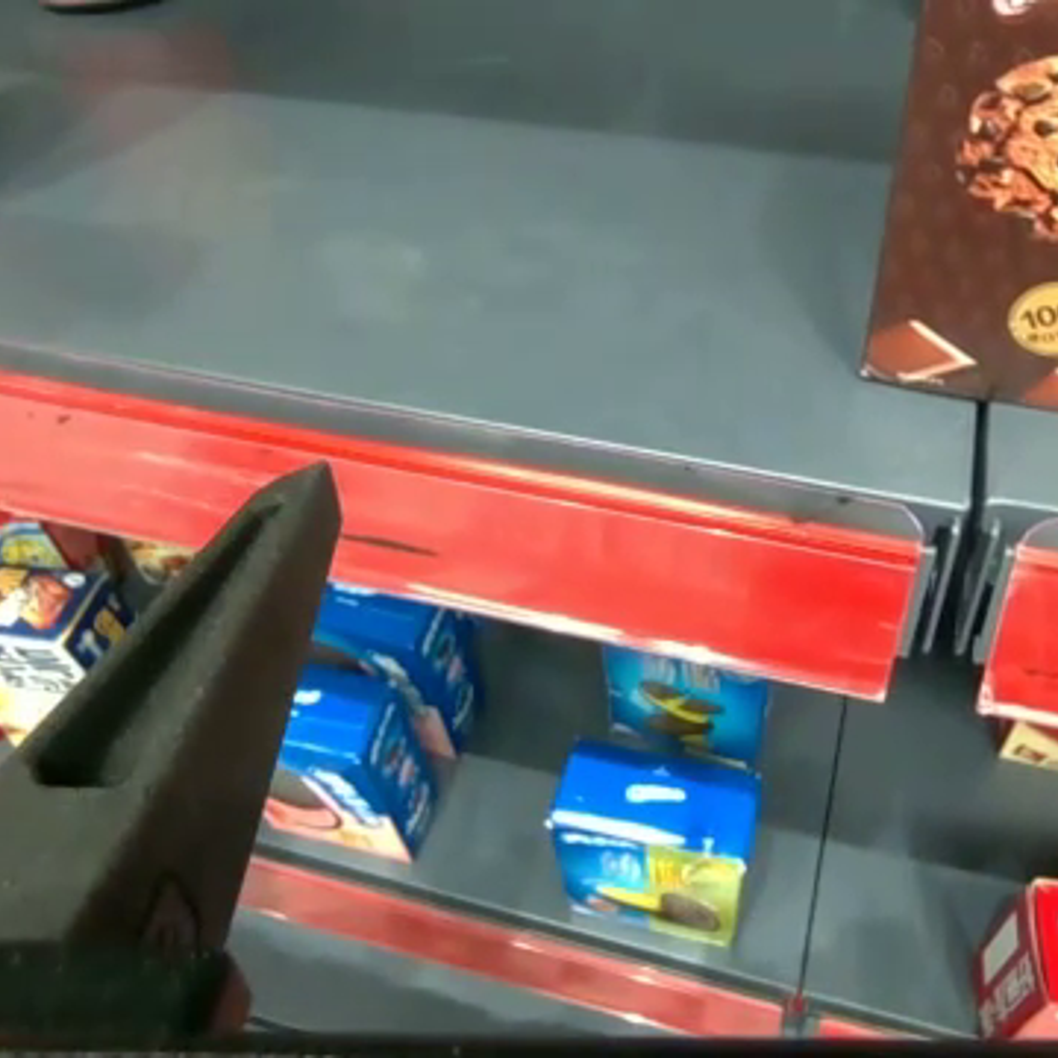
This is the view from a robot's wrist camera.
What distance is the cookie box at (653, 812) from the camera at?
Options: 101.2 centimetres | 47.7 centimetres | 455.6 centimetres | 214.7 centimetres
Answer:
47.7 centimetres
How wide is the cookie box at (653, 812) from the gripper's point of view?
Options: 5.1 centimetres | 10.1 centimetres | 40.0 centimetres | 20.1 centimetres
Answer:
10.1 centimetres
